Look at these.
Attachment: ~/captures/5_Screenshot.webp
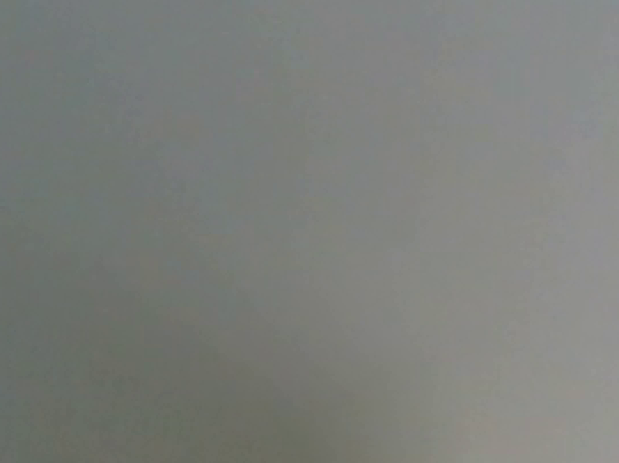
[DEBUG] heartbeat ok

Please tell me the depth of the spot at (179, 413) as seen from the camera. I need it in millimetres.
85 mm
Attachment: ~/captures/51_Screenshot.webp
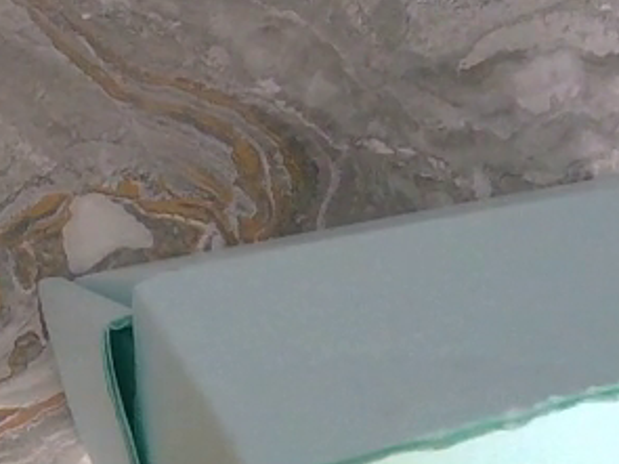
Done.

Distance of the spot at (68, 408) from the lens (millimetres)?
189 mm
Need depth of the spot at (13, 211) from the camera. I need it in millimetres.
189 mm
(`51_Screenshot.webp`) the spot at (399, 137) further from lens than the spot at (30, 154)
Yes
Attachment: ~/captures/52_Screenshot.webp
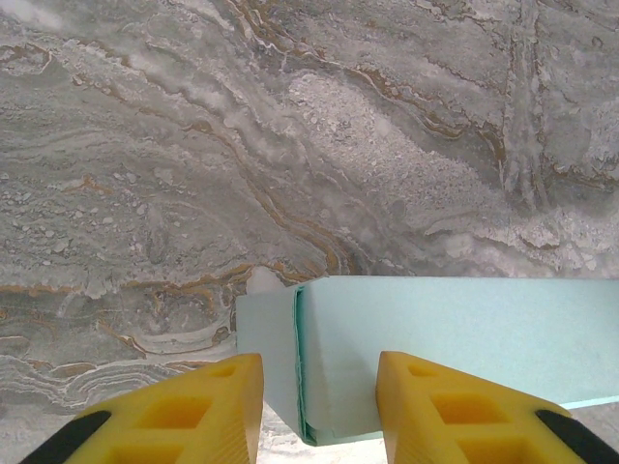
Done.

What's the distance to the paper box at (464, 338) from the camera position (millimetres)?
112 mm
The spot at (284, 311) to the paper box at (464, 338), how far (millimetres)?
54 mm
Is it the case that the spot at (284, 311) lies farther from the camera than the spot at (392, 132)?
No
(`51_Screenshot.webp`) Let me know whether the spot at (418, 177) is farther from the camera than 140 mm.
Yes
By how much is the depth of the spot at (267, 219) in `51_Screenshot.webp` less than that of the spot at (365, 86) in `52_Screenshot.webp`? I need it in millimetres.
35 mm
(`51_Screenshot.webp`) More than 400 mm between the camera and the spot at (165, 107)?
No
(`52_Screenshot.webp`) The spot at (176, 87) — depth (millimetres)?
204 mm
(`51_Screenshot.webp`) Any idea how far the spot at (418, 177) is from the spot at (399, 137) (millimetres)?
12 mm
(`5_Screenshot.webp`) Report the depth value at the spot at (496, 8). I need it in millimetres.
90 mm
